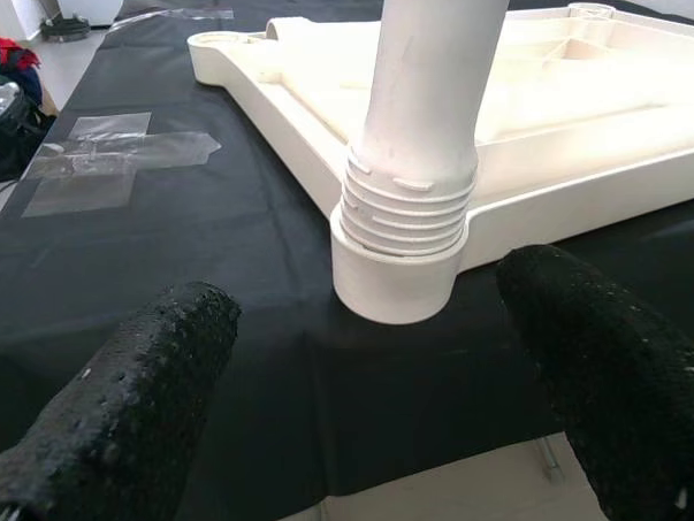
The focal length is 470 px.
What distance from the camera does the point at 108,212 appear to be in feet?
1.004

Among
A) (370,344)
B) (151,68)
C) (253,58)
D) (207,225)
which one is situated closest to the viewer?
(370,344)

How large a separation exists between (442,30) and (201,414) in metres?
0.125

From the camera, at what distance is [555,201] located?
0.690ft

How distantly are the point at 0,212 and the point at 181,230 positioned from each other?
0.126 m

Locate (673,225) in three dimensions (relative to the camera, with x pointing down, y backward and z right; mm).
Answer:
(-20, -273, 190)

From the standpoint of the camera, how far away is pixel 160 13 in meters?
0.758

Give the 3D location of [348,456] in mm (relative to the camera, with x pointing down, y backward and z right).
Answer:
(113, -271, 0)

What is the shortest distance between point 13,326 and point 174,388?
8.16 inches

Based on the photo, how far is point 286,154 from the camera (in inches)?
12.99

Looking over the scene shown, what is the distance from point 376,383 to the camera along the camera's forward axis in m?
0.245

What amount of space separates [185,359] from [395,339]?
0.557ft

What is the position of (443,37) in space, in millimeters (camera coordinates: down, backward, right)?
(-68, -141, 29)

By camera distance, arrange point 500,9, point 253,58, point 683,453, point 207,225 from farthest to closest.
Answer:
point 253,58, point 207,225, point 500,9, point 683,453

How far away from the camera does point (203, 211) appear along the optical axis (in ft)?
1.014

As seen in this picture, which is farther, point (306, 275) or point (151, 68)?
point (151, 68)

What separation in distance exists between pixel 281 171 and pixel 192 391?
0.284 meters

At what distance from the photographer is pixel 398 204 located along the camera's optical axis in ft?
0.566

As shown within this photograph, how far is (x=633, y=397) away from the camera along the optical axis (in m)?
0.065

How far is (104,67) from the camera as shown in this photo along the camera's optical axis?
21.70 inches

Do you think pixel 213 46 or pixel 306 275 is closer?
pixel 306 275

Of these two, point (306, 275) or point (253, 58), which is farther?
point (253, 58)

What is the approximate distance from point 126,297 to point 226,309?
0.174 m
